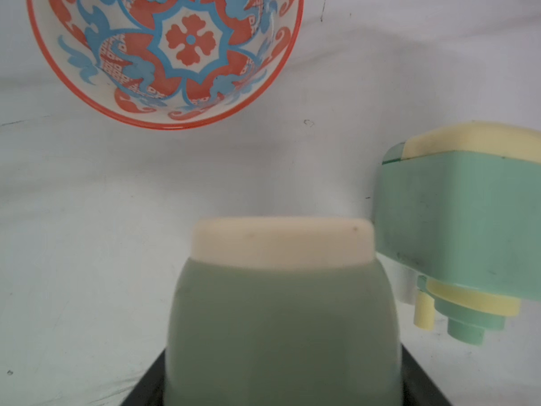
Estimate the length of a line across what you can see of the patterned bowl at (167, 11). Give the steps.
True span ≈ 11.9 cm
Edges: (28, 17), (302, 17)
Span in pixels = 302 - 28 = 274 px
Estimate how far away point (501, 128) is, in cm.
12.3
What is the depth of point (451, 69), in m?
0.204
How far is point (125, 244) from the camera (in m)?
0.179
